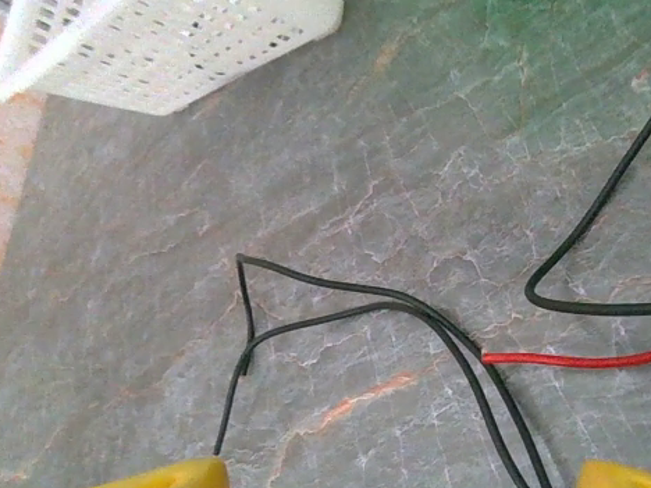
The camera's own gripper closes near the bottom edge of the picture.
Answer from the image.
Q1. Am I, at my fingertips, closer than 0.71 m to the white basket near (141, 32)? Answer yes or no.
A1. Yes

